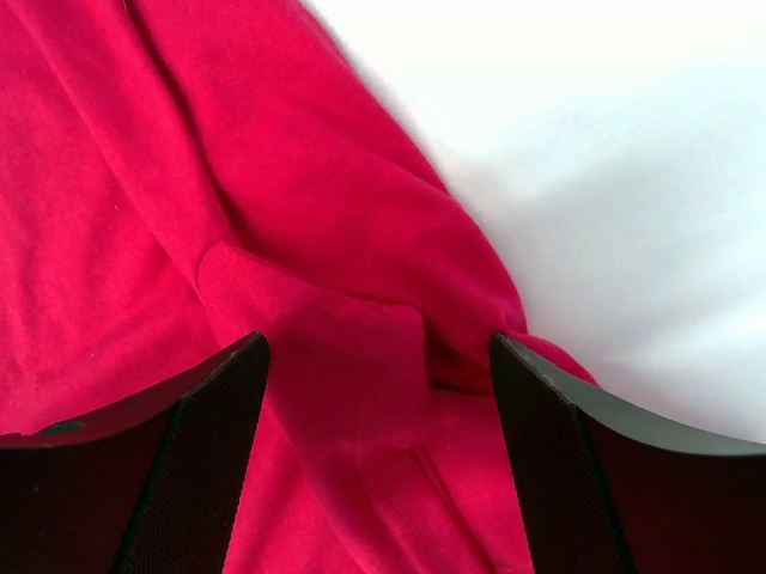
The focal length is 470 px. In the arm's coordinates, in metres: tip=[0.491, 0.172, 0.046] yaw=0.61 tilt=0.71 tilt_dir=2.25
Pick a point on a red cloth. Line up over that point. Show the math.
Red cloth: at (208, 185)
Spot straight below the gripper: (378, 334)
Gap right in the image ≈ -0.059 m
Gap up in the image ≈ 0.050 m
Image right, in the arm's axes = (cos(yaw), sin(yaw)) = (cos(0.61), sin(0.61)) = (0.820, 0.573)
Image up, in the arm's axes = (-sin(yaw), cos(yaw)) = (-0.573, 0.820)
Move = gap right × image right + gap up × image up = -0.059 × (0.820, 0.573) + 0.050 × (-0.573, 0.820) = (-0.077, 0.007) m
Goal = tip + move = (0.491, 0.172) + (-0.077, 0.007) = (0.414, 0.179) m
Length of the move = √((-0.077)² + 0.007²) = 0.077 m
Lined up to begin with (within 0.02 m)? 0.077 ≥ 0.02, so no
